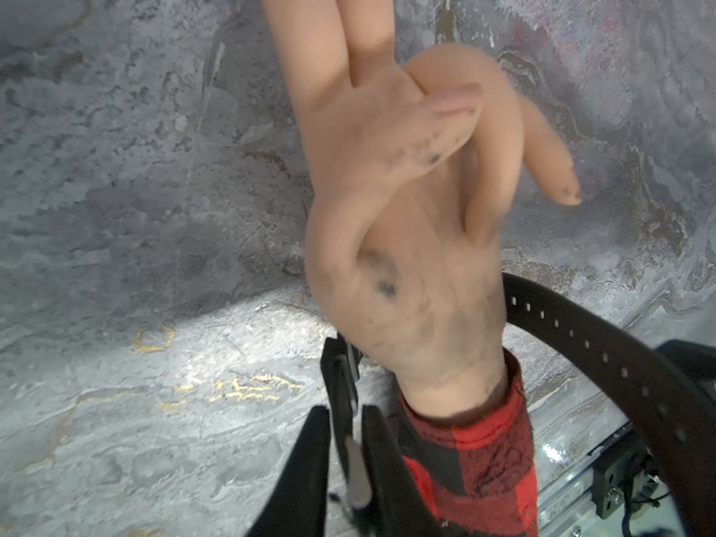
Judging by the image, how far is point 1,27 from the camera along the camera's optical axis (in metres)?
0.079

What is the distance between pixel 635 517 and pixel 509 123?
0.466m

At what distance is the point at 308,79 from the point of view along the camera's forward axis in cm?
8.5

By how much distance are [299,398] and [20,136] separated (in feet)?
0.459

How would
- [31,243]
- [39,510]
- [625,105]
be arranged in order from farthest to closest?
[625,105] → [39,510] → [31,243]

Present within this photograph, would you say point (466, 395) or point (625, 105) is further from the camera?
point (625, 105)

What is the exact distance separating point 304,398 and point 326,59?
0.137m

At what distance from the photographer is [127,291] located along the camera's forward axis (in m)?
0.109

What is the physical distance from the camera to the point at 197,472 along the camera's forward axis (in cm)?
13.9

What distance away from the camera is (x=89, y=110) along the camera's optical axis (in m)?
0.092

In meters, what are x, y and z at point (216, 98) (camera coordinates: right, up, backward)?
(-0.052, 0.058, -0.105)

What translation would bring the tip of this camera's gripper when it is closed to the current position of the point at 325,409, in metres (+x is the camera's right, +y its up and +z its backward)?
(-0.006, 0.007, 0.005)

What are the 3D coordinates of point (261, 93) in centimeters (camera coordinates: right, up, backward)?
(-3.7, 6.3, -11.1)

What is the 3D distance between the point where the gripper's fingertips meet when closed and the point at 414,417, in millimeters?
55

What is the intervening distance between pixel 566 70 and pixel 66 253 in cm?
25.2

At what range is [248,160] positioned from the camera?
0.115 metres

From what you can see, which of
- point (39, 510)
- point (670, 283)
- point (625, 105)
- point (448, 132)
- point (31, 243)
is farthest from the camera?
point (670, 283)

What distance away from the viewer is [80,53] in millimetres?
87

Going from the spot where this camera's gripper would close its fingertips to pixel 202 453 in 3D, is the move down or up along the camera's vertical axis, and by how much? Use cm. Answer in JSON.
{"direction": "down", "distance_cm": 3.3}

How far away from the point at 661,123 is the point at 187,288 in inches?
12.75

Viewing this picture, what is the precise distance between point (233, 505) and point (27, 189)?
153mm

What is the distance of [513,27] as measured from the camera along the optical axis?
15.0 cm

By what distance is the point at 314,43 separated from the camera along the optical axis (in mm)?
80

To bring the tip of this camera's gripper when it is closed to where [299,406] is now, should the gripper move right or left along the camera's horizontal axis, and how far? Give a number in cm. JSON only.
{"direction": "left", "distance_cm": 2.6}

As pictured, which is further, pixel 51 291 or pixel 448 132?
pixel 51 291

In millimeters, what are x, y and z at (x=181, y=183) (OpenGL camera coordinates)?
(-65, 30, -107)

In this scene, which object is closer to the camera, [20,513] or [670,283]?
[20,513]
